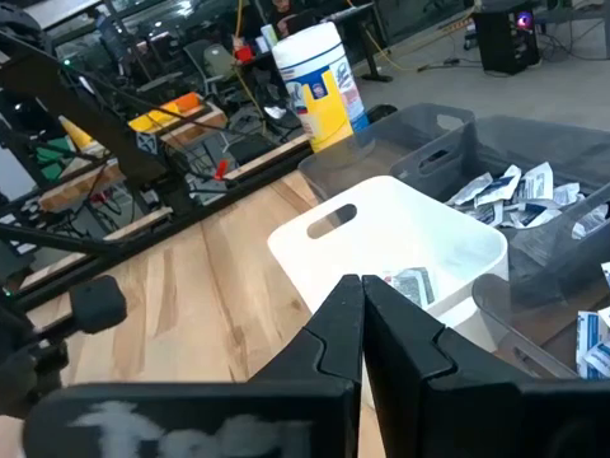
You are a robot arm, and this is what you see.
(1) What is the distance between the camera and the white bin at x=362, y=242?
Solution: ~43.1 cm.
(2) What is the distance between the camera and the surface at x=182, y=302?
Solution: ~53.6 cm.
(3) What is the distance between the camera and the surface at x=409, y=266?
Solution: ~40.5 cm.
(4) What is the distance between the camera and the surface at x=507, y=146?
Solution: ~42.1 cm.
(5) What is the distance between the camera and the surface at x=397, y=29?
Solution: ~448.4 cm.
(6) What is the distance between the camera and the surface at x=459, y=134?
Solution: ~44.7 cm.
